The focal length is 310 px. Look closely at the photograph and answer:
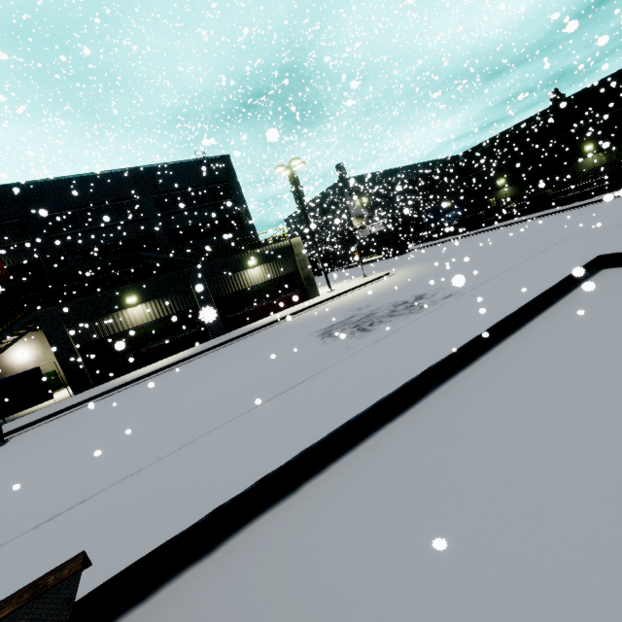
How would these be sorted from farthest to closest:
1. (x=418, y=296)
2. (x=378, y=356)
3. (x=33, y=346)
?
1. (x=33, y=346)
2. (x=418, y=296)
3. (x=378, y=356)

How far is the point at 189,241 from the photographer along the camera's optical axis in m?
28.1

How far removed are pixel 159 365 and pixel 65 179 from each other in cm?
1822

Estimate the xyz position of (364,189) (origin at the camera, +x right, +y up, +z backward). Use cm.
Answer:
(1011, 2286, -5828)

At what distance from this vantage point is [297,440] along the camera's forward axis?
503cm

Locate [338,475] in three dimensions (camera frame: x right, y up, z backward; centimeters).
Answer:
(41, -244, -461)

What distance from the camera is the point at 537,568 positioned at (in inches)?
105

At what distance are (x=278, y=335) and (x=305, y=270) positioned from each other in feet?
32.3

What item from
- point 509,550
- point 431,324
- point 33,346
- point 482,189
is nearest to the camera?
point 509,550

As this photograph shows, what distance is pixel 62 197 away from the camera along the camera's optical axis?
23.9 metres

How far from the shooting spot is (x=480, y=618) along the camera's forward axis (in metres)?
2.47

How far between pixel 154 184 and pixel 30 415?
1975 centimetres

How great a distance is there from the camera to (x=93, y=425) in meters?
11.0

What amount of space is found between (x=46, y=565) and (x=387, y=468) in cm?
473

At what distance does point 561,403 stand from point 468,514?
241cm

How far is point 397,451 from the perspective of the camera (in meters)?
4.70

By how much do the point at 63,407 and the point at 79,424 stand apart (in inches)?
153

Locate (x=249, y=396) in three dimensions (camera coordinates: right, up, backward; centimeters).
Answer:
(-171, -235, -859)

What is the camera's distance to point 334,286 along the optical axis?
91.9ft

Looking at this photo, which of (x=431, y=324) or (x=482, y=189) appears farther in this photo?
(x=482, y=189)

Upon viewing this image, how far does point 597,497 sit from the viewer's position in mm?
3074

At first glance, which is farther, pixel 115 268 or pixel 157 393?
pixel 115 268

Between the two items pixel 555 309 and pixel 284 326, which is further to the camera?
pixel 284 326
